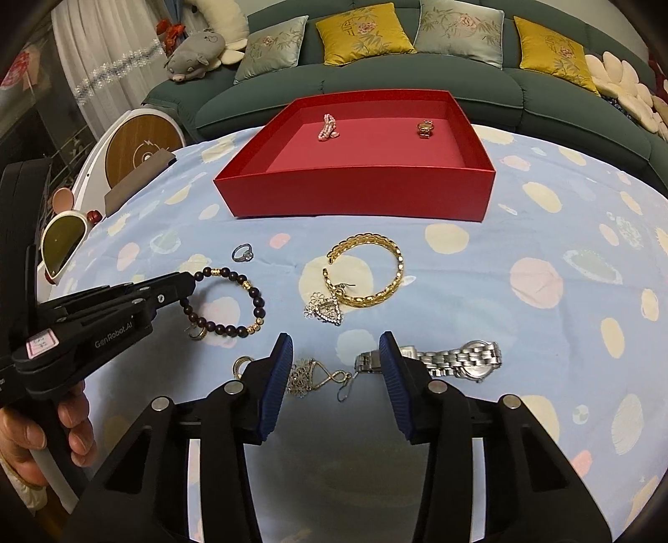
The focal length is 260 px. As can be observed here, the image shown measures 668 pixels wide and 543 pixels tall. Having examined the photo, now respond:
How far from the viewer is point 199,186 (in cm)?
30.7

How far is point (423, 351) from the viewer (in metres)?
0.14

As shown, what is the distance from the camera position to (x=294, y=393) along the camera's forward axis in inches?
5.40

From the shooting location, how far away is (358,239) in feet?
0.64

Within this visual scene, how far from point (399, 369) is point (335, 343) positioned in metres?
0.07

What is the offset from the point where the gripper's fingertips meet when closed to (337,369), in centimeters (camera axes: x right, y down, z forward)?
(0.1, 2.1, 1.3)

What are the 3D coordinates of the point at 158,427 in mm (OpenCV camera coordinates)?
(-51, 45, 51)

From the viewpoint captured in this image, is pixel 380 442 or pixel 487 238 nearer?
pixel 380 442

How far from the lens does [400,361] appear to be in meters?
0.09

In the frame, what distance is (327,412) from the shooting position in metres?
0.13

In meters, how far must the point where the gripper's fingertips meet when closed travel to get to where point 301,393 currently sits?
0.04

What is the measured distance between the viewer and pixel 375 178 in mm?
178

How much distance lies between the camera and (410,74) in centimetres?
63.9

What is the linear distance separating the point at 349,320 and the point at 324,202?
0.10m

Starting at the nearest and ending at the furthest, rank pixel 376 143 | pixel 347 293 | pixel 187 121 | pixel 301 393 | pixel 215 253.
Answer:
pixel 301 393 < pixel 347 293 < pixel 215 253 < pixel 376 143 < pixel 187 121

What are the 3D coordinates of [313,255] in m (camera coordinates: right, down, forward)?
(-0.016, -0.012, 0.198)

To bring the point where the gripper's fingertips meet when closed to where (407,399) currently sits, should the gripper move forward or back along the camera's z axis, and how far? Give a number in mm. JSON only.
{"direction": "back", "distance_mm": 57}

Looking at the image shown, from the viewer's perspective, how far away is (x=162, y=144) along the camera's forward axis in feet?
2.99

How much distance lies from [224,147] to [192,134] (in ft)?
3.24

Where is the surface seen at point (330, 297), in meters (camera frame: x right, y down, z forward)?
(-0.002, 0.018, 0.173)

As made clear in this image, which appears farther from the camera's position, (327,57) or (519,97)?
(327,57)

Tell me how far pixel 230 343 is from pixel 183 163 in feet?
1.34

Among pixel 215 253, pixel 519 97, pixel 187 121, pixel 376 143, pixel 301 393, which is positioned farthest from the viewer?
pixel 187 121

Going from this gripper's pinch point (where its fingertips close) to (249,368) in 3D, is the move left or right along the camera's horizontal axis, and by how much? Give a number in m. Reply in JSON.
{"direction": "left", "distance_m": 0.033}

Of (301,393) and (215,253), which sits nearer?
(301,393)

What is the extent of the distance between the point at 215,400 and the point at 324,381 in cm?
8.2

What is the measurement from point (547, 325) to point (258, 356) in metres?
0.19
